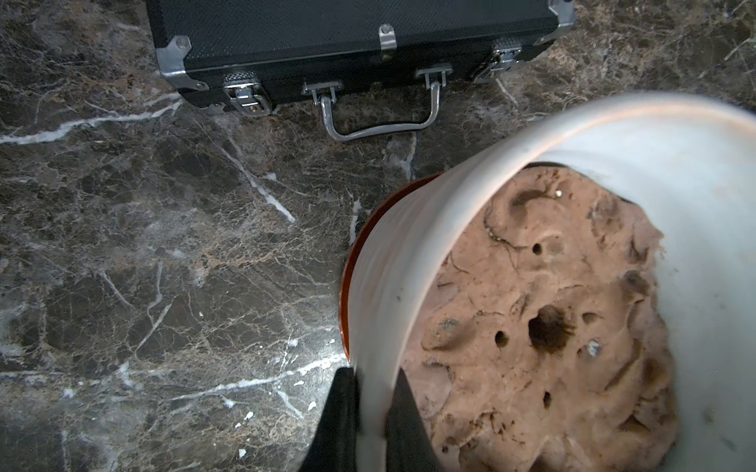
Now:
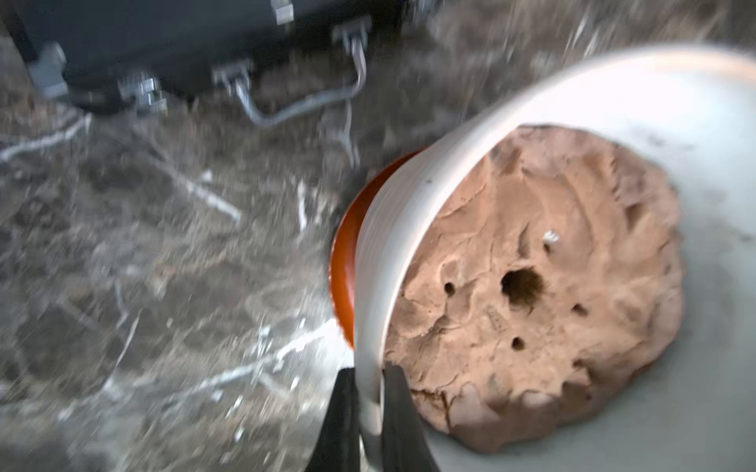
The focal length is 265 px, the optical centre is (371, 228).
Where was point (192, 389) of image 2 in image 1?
[207, 391]
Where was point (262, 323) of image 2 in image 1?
[292, 332]
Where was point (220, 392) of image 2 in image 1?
[234, 399]
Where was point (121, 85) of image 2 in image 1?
[226, 79]
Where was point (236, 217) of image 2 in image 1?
[290, 220]
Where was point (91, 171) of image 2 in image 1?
[166, 151]
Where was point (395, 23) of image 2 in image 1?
[471, 73]
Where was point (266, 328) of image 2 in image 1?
[295, 339]
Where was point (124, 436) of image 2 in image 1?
[123, 430]
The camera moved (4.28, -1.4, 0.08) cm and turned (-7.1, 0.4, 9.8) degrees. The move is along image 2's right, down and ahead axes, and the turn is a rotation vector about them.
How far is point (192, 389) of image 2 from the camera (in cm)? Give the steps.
Same point in image 1: (207, 391)
Lens distortion: small, but non-square pixels can throw off triangulation
Depth ≈ 24.6 cm
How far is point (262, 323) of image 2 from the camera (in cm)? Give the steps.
Same point in image 1: (292, 332)
Lens distortion: small
Without the rotation = (292, 332) rotated by (7.1, -0.4, -9.8) degrees = (309, 307)
Shift in x = 309 - 262 = 47 px
Pixels from centre = 309 - 371 = -62 px
Depth = (focal length × move right - pixels from centre × move ahead) / shift = (265 × 4.28 - (-62) × 0.08) / 47 = (1134.2 - (-4.96)) / 47 = 1139.16 / 47 = 24.2 cm
